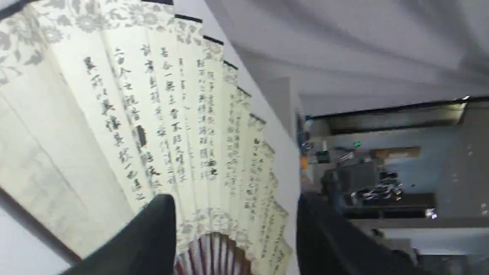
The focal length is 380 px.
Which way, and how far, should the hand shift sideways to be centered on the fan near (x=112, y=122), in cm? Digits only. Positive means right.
-7.3
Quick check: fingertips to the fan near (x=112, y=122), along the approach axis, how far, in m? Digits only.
0.112
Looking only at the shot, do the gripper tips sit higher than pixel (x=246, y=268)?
yes
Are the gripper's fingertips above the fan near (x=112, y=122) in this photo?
no
